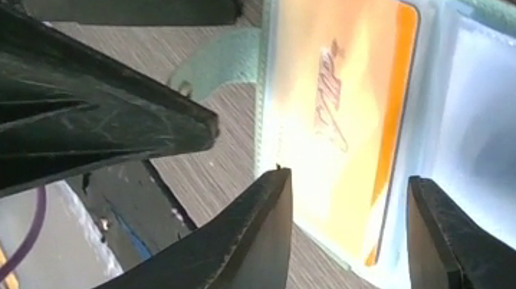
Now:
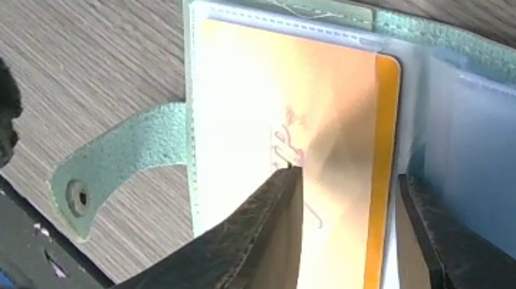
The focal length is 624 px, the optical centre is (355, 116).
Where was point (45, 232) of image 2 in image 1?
[179, 217]
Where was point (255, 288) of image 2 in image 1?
on the gripper
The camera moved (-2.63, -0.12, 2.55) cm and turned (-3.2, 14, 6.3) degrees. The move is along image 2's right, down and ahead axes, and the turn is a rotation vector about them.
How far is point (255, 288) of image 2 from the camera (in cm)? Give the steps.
Match in image 1: it moves with the camera, so can't triangulate
Depth ~ 8.8 cm
